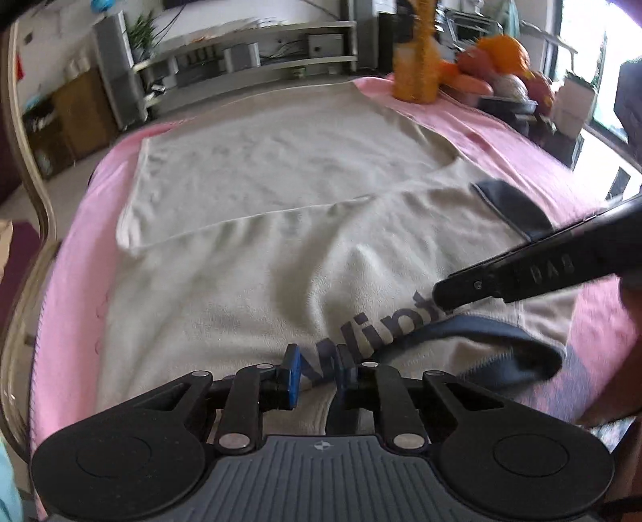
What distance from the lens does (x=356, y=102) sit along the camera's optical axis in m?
0.451

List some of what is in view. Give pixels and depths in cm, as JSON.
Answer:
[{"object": "pink cloth", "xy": [76, 281], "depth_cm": 22.7}, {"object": "cream T-shirt", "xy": [261, 193], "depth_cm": 28.0}, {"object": "yellow bottle", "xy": [415, 60], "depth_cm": 40.1}, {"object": "navy collar", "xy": [462, 333], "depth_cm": 16.9}]

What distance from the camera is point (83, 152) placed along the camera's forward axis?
1.502 m

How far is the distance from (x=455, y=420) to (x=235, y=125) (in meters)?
0.488

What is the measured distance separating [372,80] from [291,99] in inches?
7.49

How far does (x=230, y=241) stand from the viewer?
235mm

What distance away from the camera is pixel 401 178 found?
285mm

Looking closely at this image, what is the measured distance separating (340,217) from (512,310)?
0.154 metres

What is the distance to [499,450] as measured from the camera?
0.165ft

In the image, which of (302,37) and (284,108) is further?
(302,37)

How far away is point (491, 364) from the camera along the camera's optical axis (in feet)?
0.493

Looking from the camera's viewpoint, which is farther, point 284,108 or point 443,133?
point 284,108

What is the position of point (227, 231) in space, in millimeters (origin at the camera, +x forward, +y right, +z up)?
(242, -82, 43)

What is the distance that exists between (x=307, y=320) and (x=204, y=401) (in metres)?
0.107

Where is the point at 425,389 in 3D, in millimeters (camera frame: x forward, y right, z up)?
(88, 32, -34)

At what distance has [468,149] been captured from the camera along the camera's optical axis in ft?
1.109

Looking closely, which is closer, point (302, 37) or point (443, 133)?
point (443, 133)

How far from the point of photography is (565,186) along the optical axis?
0.296 meters
